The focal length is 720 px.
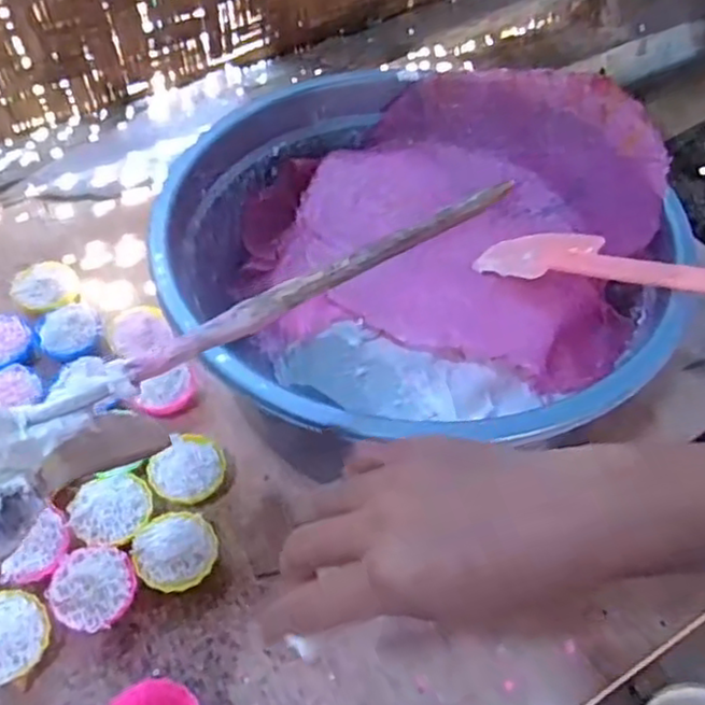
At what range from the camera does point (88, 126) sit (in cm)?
94.4

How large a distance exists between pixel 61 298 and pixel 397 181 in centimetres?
34.6

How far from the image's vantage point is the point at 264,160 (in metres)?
0.679

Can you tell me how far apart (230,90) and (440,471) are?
82.0cm

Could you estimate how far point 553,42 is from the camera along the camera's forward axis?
118.1 cm

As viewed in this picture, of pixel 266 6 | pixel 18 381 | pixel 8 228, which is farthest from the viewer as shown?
pixel 266 6

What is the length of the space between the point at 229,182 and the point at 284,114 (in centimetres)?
8.5

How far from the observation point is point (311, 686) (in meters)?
0.509

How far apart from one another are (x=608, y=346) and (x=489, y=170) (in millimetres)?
202

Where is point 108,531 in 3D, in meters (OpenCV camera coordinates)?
(-0.187, 0.137, 0.553)

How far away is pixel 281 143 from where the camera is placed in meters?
0.682

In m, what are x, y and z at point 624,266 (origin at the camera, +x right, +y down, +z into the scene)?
(0.204, -0.065, 0.546)

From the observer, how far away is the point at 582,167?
0.644 meters

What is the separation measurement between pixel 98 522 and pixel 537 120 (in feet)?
1.683

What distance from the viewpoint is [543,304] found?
1.912ft

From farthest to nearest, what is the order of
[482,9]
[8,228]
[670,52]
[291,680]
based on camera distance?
[670,52] → [482,9] → [8,228] → [291,680]

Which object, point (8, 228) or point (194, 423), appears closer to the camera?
point (194, 423)

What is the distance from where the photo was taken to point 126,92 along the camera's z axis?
951 mm

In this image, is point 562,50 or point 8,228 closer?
point 8,228

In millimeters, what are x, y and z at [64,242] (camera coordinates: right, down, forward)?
(-316, -120, 787)

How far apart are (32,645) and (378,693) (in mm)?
242

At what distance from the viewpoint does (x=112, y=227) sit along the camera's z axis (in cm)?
80.1
